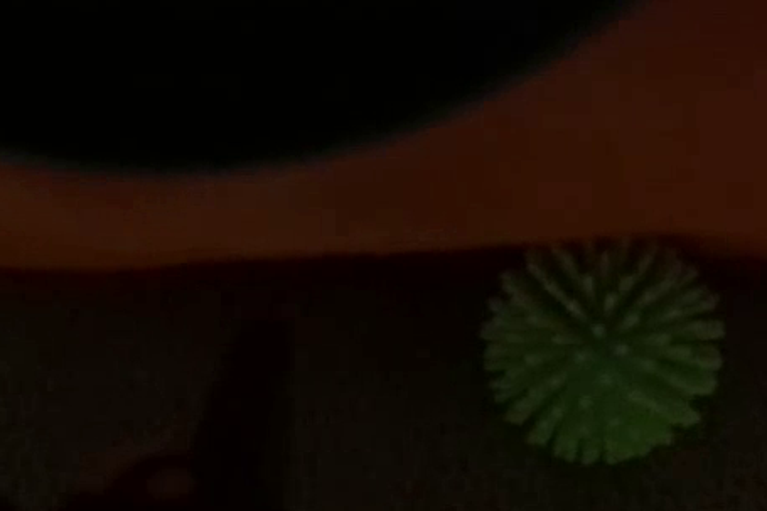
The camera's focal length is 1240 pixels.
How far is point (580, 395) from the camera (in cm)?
19.3
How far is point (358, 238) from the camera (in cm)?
19.2
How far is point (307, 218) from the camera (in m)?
0.18
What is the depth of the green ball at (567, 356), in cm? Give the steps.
Physical size: about 3.8 cm
Edges: (483, 363), (720, 345)
Size in pixels = sqrt((720 - 483)^2 + (363 - 345)^2) = 238 px
Depth = focal length * physical size / size in pixels = 1240 * 3.8 / 238 = 19.8 cm
